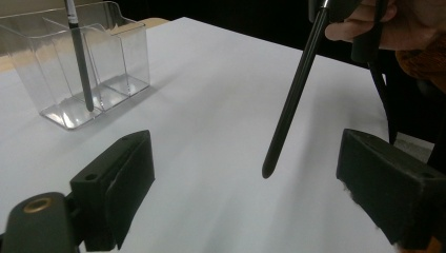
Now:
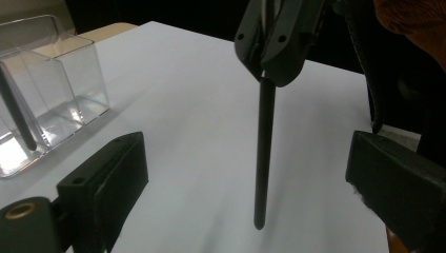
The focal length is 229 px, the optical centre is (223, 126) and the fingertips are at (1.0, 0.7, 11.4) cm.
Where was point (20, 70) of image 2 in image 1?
[91, 42]
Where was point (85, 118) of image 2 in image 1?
[131, 91]
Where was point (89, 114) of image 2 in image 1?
[134, 88]
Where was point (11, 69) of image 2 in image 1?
[87, 40]
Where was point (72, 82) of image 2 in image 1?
[125, 58]
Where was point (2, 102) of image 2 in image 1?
[77, 67]
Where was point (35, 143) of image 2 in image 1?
[93, 106]
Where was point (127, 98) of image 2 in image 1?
[164, 78]
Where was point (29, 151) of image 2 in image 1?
[88, 111]
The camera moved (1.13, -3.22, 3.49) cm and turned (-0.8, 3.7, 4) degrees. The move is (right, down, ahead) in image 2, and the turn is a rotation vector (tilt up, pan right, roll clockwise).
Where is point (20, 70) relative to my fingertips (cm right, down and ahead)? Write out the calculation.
Match in image 1: (91, 42)
Lens distortion: small
With the camera's turn undone = (91, 42) rotated by (0.8, -3.7, -4) degrees = (64, 45)
Disparity in x = 64 - 20 = 44 px
Pixels from centre = 64 - 223 = -159 px
Depth = (focal length · move right - pixels from centre · move ahead) / disparity = (229 · 1.13 - (-159) · 3.49) / 44 = (258.77 - (-554.91)) / 44 = 813.68 / 44 = 18.5 cm
Right of the camera ≈ -16.6 cm
Down from the camera ≈ -4.6 cm
From the fingertips = (right, down, depth) - fingertips = (-16.6, -4.6, 18.5) - (1.0, 0.7, 11.4) = (-17.6, -5.3, 7.1) cm
Between the fingers? no
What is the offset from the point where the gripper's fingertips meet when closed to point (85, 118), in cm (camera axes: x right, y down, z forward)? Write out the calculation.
Match in image 1: (131, 91)
Lens distortion: small
With the camera's turn undone = (131, 91) rotated by (0.8, -3.7, -4) degrees = (111, 94)
Disparity in x = 111 - 85 = 26 px
Pixels from centre = 111 - 223 = -112 px
Depth = (focal length · move right - pixels from centre · move ahead) / disparity = (229 · 1.13 - (-112) · 3.49) / 26 = (258.77 - (-390.88)) / 26 = 649.65 / 26 = 25.0 cm
Right of the camera = (x - centre x) · depth / focal length = (85 - 223) · 25.0 / 229 = -15.1 cm
Down from the camera = (y - centre y) · depth / focal length = (118 - 126) · 25.0 / 229 = -0.9 cm
From the fingertips = (right, down, depth) - fingertips = (-15.1, -0.9, 25.0) - (1.0, 0.7, 11.4) = (-16.1, -1.6, 13.6) cm
Between the fingers? no
